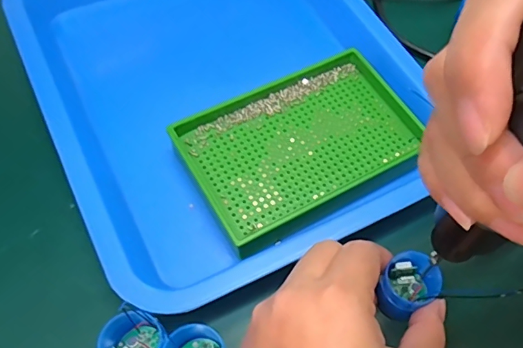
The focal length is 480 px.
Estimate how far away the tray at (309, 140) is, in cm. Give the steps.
Edges: (201, 193), (388, 86)
Physical span ~ 13.5 cm
Apparent span = sqrt((388 - 201)**2 + (193 - 86)**2) = 215 px
Depth = focal length * physical span / apparent span = 480 * 13.5 / 215 = 30.1 cm
